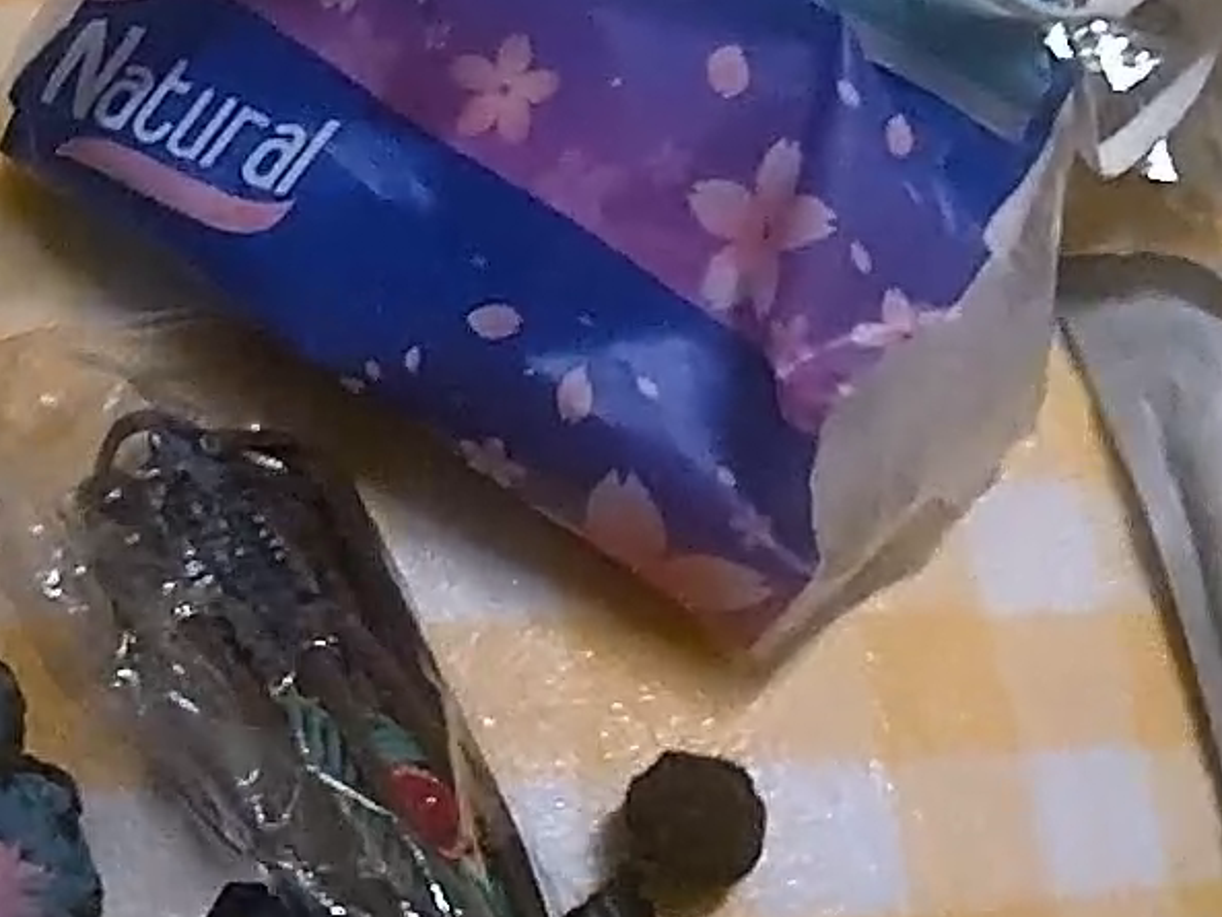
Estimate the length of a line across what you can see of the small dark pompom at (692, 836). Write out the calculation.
True size ≈ 1.7 cm
Opposite edges: (625, 796), (751, 871)
Size in pixels = √((751 − 625)² + (871 − 796)²) = 147 px
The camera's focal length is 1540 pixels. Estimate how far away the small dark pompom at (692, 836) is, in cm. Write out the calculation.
Depth = focal length × true size / size in pixels = 1540 × 1.7 / 147 = 17.8 cm
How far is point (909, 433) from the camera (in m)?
0.17
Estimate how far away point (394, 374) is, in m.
0.17
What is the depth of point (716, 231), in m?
0.16
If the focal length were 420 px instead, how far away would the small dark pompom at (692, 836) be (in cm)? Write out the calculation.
Depth = focal length × true size / size in pixels = 420 × 1.7 / 147 = 4.9 cm
